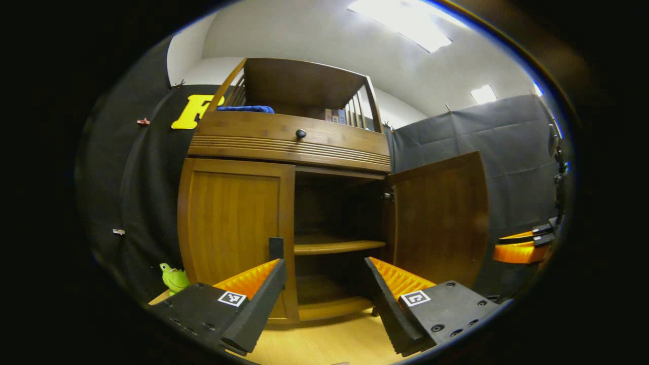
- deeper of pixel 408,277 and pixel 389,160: Pixel 389,160
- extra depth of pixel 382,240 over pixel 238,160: 11.2 centimetres
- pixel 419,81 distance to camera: 174.5 centimetres
